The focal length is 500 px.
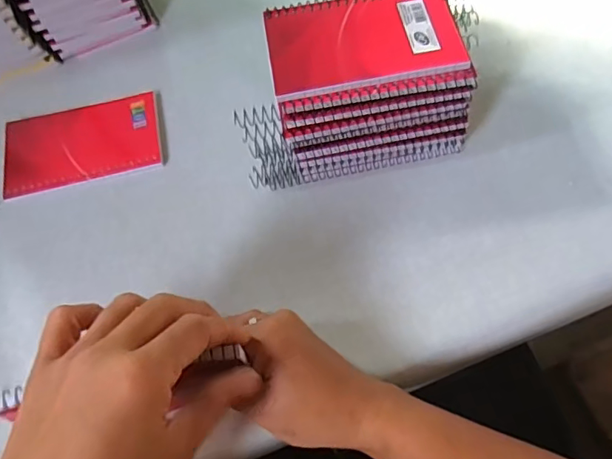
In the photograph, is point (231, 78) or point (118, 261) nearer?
point (118, 261)

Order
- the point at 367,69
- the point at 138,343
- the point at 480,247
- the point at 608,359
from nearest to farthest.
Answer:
the point at 138,343
the point at 367,69
the point at 480,247
the point at 608,359

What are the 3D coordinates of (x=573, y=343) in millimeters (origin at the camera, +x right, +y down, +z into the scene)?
(605, 258, 1137)

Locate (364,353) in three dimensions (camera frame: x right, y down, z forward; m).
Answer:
(0.039, 0.083, 0.340)

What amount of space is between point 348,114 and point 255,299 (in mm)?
144

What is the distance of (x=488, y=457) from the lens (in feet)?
0.917

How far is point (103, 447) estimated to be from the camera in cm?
20.4

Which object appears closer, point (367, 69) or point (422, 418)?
point (422, 418)

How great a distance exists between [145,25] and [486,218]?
363mm

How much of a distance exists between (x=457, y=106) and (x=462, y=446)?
0.217 m

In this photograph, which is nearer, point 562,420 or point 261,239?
point 261,239

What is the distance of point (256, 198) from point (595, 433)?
81.8 cm

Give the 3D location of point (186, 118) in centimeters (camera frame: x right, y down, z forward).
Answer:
(-10.4, -9.7, 43.8)

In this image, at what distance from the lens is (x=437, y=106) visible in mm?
344

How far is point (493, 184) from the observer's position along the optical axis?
15.22 inches

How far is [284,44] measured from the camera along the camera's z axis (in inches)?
13.34

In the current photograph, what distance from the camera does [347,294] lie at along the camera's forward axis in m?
0.359

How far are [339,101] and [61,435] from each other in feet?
0.786

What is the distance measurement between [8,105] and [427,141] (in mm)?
370

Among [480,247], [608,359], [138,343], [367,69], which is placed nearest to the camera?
[138,343]

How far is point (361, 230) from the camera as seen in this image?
0.376 metres

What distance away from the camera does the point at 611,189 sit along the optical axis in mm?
369

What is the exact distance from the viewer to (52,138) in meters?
0.435
